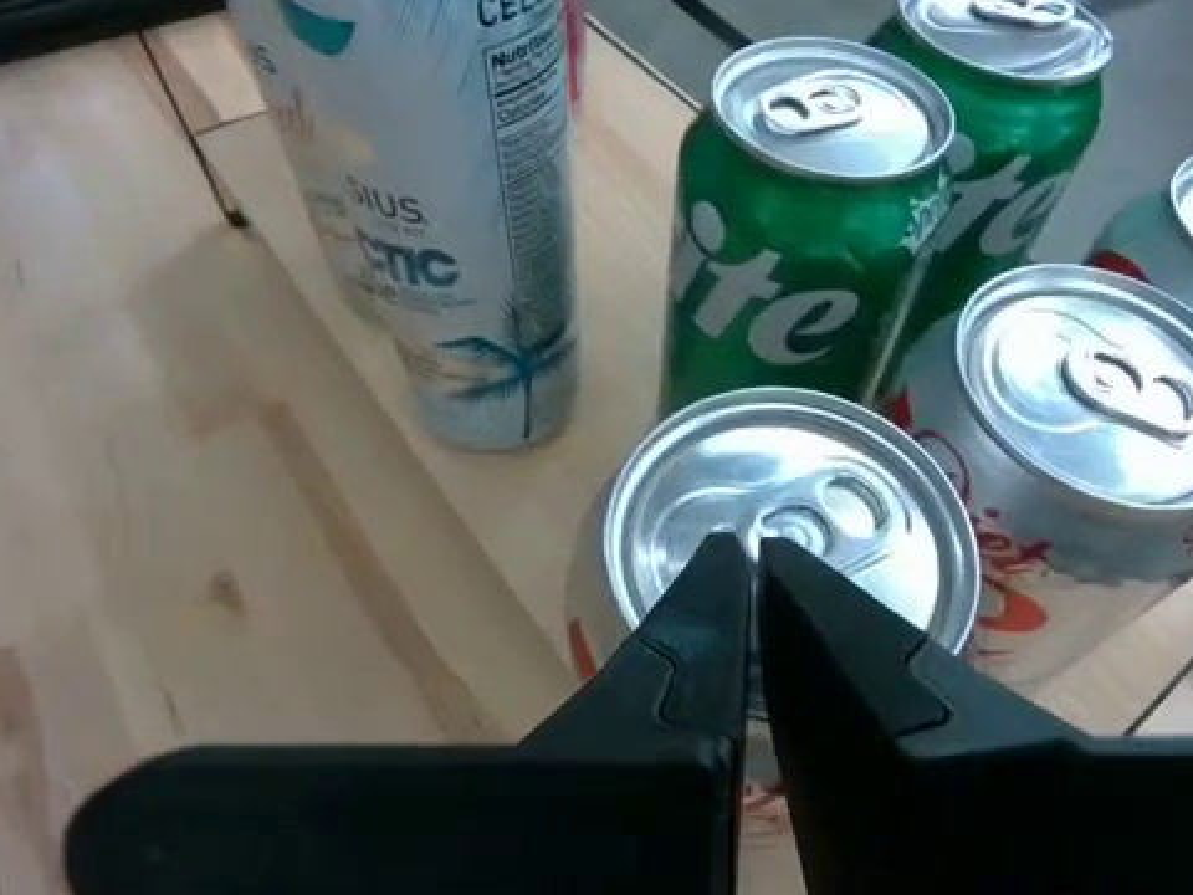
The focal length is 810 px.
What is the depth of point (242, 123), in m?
0.350
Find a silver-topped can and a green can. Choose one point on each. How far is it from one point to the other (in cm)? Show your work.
Silver-topped can: pixel (1079, 401), depth: about 13.6 cm
Green can: pixel (809, 197), depth: about 16.7 cm
Gap across the image: about 6.0 cm
Depth gap = 16.7 - 13.6 = 3.1 cm
Total distance = sqrt(gap across the image^2 + depth gap^2) = sqrt(6.0^2 + 3.1^2) = 6.8 cm
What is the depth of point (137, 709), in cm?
25.3
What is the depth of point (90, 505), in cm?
29.2
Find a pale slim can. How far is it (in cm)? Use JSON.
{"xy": [306, 133], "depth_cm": 17.8}
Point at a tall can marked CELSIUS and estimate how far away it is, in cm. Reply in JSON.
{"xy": [438, 73], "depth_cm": 15.4}
